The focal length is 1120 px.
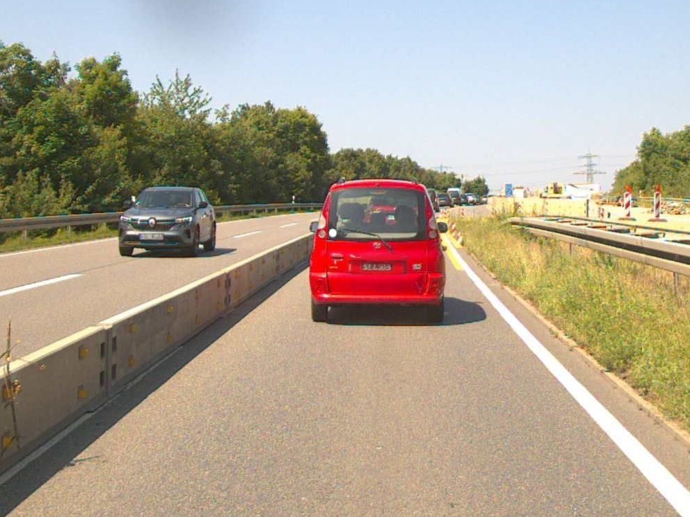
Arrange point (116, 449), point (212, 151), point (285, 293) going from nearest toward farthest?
1. point (116, 449)
2. point (285, 293)
3. point (212, 151)

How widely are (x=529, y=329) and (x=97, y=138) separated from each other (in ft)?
143

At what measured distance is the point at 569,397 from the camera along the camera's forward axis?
27.9ft

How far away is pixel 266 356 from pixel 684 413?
4.52 meters

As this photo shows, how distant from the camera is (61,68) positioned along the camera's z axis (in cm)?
5610

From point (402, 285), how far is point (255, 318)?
2.01m

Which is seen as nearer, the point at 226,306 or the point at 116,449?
the point at 116,449

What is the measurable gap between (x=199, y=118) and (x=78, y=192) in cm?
1964

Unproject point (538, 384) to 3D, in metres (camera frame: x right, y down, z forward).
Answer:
(1.58, 0.98, 9.15)

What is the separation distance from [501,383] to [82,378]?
339 cm

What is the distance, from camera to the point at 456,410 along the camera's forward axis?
8.02m

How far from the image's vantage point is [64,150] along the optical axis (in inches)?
1773

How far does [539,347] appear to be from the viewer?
36.9 ft

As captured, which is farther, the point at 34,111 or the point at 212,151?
the point at 212,151

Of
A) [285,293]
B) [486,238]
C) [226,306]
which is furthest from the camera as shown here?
[486,238]

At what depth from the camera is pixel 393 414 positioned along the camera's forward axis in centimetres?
796

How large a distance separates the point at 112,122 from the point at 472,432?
5187cm

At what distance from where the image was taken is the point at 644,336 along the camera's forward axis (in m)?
9.67

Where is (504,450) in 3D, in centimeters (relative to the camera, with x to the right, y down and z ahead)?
(97, 111, 682)

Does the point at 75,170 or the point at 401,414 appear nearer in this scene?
the point at 401,414

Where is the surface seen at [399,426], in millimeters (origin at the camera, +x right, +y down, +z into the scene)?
(356, 1045, 7357)

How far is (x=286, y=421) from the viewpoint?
767cm

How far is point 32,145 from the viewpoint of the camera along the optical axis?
43.6m
